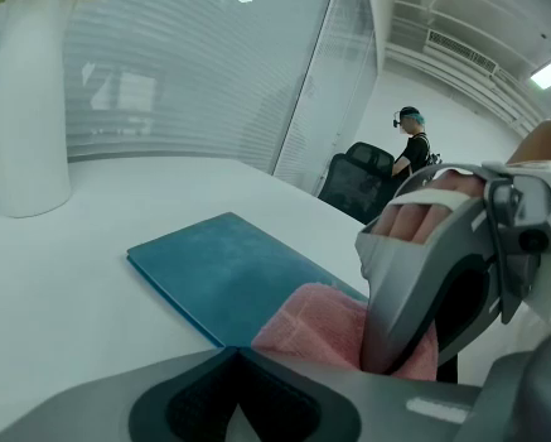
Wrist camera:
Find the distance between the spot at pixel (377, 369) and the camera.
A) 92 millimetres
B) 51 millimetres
A
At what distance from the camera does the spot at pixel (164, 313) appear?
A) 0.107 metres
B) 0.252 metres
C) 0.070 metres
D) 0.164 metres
A
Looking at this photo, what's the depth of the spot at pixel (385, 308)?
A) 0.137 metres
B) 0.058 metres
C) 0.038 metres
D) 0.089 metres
D
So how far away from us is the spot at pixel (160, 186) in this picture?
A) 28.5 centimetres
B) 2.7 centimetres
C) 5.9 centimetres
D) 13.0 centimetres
A
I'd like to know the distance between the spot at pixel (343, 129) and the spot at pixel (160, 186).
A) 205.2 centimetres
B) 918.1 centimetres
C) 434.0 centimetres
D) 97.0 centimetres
A
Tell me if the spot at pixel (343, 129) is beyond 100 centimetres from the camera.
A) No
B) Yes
B
